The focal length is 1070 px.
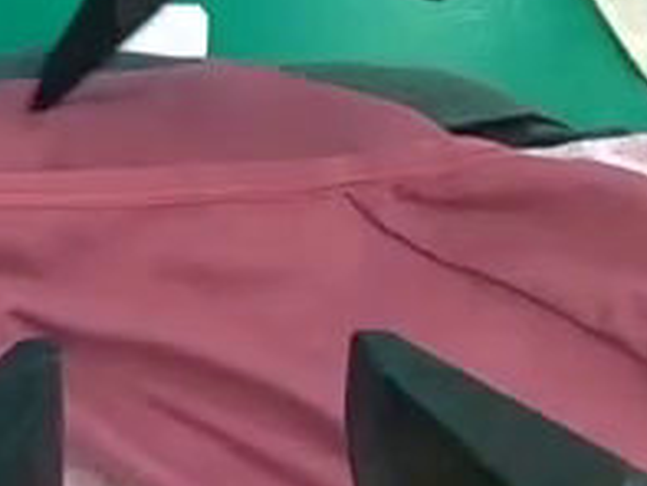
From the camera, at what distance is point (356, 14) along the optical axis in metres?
0.373

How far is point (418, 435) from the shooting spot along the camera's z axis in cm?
9.0

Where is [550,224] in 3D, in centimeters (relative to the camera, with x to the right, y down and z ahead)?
(4.6, -0.4, 24.3)

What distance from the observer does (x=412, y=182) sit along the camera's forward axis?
0.242 metres

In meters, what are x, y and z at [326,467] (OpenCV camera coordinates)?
(0.000, 0.044, 0.214)

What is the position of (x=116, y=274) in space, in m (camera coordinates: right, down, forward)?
(-0.044, 0.007, 0.224)

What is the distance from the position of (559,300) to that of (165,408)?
0.086 meters

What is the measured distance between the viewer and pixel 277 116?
0.254 m

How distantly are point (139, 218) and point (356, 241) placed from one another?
4.7cm

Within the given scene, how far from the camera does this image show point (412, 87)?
0.357 m

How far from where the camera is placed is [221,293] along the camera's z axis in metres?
0.228

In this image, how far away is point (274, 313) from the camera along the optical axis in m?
0.229

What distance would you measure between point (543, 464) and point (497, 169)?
16.3 cm

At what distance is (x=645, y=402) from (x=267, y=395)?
0.078 meters

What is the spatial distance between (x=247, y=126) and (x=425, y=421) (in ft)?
0.550

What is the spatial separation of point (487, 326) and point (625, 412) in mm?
31

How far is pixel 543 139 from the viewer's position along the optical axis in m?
0.329

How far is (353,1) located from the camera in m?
0.374
